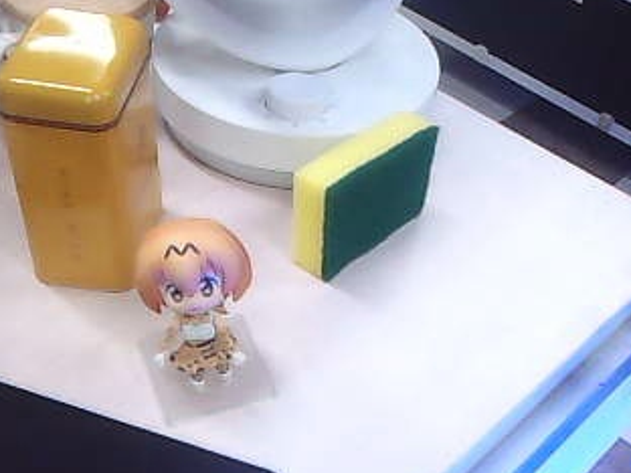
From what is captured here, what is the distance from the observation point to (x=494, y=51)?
6.535 feet

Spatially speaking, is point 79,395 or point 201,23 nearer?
point 79,395

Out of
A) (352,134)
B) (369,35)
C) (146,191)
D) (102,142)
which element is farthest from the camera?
(369,35)

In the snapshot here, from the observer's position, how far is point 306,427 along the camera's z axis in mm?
479

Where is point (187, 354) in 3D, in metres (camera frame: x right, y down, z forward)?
(-0.064, 0.060, 0.464)

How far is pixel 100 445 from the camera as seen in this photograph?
0.460m

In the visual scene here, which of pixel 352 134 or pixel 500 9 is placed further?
pixel 500 9

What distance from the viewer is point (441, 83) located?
2.102m

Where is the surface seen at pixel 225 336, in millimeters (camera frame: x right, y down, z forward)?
(-46, 51, 469)

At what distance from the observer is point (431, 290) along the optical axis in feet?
1.849

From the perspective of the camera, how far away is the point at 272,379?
0.502 metres

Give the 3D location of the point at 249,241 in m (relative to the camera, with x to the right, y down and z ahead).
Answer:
(-0.041, 0.003, 0.587)

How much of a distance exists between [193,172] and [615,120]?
1385 millimetres

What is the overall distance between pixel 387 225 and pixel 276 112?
103 mm

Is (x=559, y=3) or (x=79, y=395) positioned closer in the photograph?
(x=79, y=395)

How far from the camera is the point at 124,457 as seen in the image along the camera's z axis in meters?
0.455

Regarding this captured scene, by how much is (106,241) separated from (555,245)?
0.942 ft

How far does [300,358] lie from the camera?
1.690 ft

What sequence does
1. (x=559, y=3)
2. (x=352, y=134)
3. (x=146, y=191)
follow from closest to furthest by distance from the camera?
(x=146, y=191)
(x=352, y=134)
(x=559, y=3)

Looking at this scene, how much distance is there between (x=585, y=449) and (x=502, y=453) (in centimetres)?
9.2

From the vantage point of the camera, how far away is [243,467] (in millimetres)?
455

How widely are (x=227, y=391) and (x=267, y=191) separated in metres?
0.175

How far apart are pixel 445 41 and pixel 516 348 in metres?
1.643
